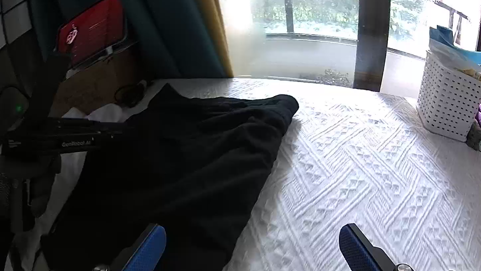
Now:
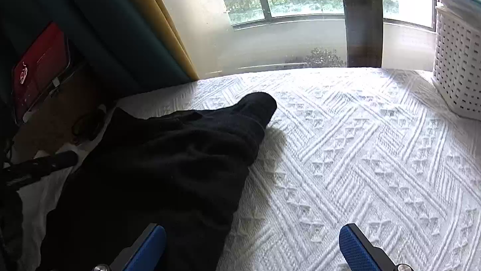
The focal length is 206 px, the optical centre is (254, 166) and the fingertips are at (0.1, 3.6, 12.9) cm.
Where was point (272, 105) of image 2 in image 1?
[296, 105]
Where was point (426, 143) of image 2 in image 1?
[397, 143]
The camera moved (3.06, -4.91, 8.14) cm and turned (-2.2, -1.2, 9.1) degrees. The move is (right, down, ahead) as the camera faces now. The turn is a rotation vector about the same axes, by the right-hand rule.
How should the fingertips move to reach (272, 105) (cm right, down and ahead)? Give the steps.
In image 1: (296, 105)
Lens distortion: too large to triangulate
Estimated depth ~ 20.2 cm
Right of the camera ~ 1.9 cm
Down from the camera ~ -6.1 cm
Offset = (right, down, depth) - fingertips = (1.9, -6.1, 20.2) - (0.1, 3.6, 12.9) = (1.8, -9.7, 7.3) cm
Is that point where the fingertips would close? no
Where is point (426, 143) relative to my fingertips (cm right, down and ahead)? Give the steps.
In image 1: (397, 143)
Lens distortion: too large to triangulate
Estimated depth ~ 14.2 cm
Right of the camera ~ 16.2 cm
Down from the camera ~ -2.1 cm
Offset = (right, down, depth) - fingertips = (16.2, -2.1, 14.2) - (0.1, 3.6, 12.9) = (16.1, -5.7, 1.3) cm
Is that point where the fingertips would close? no
